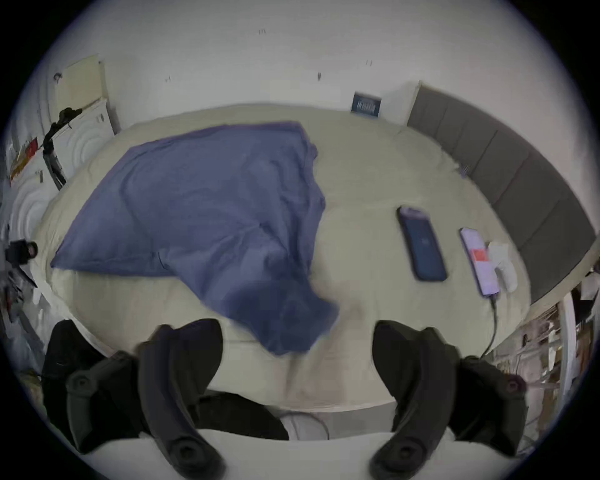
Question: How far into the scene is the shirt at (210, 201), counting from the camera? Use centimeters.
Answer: Approximately 25.5 centimeters

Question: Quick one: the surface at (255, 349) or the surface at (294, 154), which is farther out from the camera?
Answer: The surface at (294, 154)

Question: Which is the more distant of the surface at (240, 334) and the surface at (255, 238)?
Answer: The surface at (255, 238)

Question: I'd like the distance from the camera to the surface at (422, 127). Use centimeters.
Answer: Approximately 66.2 centimeters

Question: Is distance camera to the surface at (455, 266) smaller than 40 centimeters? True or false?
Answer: True

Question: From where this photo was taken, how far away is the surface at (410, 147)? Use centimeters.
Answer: Approximately 51.5 centimeters

